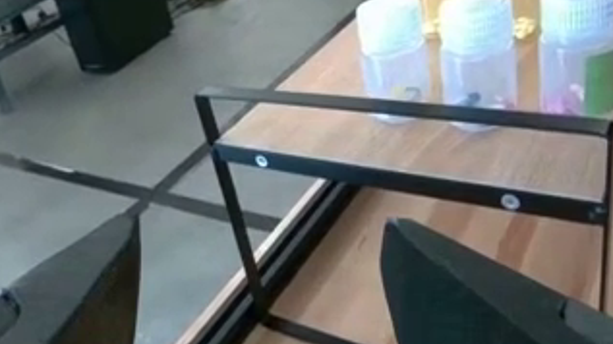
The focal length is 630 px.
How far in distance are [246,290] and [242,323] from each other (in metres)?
0.022

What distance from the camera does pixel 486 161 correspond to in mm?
291

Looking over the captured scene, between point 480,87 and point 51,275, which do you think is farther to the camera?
point 480,87

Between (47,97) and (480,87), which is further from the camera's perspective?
(47,97)

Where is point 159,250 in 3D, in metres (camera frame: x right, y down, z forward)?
(-0.455, 0.240, 1.898)

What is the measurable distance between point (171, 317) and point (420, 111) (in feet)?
4.851

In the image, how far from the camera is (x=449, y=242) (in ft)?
0.322

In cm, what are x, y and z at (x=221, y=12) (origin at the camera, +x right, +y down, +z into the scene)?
(-49.4, -91.7, 353.2)

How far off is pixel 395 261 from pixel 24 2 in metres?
3.409

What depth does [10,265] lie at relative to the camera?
1.915m

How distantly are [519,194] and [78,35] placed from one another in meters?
3.175

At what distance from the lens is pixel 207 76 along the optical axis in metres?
2.853

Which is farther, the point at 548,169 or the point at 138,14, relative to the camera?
the point at 138,14

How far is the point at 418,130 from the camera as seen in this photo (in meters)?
0.324

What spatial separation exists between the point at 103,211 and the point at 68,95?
118.9cm

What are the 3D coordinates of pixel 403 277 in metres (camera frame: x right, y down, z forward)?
(0.014, 0.016, 0.100)

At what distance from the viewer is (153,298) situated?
1720 mm

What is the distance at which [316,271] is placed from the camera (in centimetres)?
46.3

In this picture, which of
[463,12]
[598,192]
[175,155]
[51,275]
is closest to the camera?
[51,275]

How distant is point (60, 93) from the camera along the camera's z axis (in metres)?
3.067

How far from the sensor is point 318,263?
47.0 centimetres

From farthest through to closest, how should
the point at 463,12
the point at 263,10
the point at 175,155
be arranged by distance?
the point at 263,10, the point at 175,155, the point at 463,12

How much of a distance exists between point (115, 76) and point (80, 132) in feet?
1.871
